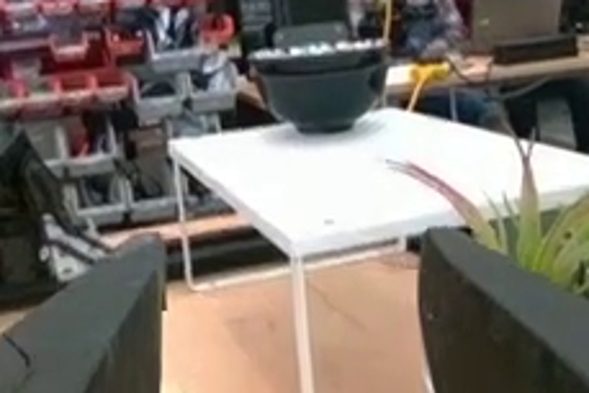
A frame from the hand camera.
**Question:** how long the bowl is?
a) 0.101 m b) 0.151 m c) 0.067 m
**Answer:** a

**Question:** To pick up the bowl, how wide is it across?
a) 0.101 m b) 0.068 m
**Answer:** b

